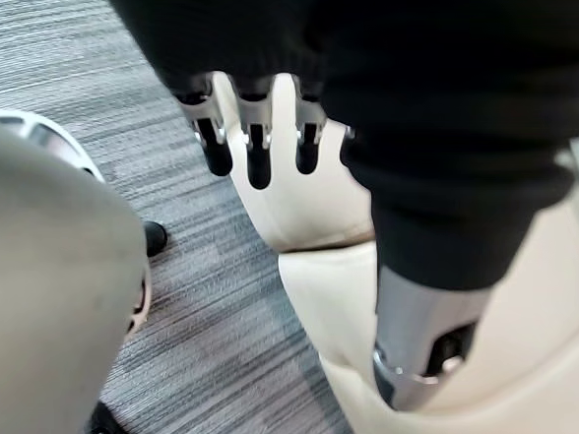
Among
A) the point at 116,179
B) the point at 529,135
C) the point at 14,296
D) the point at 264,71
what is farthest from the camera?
the point at 116,179

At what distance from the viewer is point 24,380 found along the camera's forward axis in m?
0.11

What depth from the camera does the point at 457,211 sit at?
0.05 meters

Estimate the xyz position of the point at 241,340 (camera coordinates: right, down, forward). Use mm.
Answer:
(-100, 258, 609)

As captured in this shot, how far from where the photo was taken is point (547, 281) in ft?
0.95

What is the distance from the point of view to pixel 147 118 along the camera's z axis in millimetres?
595

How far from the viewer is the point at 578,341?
0.29 metres

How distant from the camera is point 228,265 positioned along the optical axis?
0.62 m

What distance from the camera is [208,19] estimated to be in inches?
2.29

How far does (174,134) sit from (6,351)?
56.4 centimetres

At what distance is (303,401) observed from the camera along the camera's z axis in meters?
0.64

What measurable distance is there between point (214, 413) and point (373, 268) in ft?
1.69

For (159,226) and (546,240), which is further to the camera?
(159,226)

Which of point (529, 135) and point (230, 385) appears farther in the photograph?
point (230, 385)

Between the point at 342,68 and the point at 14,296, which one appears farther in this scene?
the point at 14,296

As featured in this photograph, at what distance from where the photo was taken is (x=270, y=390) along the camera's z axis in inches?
24.28

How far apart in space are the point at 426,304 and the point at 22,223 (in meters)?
0.15

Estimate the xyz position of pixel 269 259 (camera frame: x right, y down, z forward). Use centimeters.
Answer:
(-4.5, 9.3, 64.9)

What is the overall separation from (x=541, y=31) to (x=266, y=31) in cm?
4.4

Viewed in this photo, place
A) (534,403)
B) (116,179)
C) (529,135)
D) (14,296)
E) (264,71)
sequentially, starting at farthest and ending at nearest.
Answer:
1. (116,179)
2. (534,403)
3. (14,296)
4. (264,71)
5. (529,135)

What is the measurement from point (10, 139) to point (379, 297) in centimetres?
16.4

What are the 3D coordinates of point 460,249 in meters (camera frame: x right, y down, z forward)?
(0.033, 0.006, 0.057)
